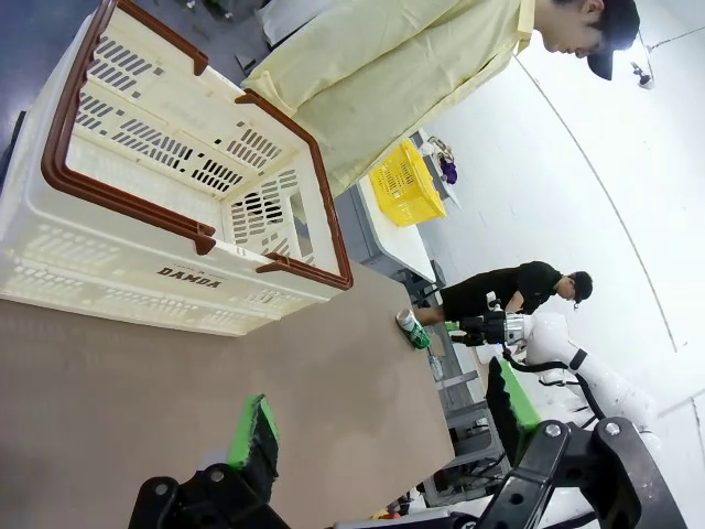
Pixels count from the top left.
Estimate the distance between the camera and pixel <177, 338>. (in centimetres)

47.4 centimeters

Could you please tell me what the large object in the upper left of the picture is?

A white plastic basket

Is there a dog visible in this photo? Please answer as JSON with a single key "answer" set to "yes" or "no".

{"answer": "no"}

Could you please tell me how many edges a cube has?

A cube has 12 edges.

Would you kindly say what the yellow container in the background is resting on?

A white table

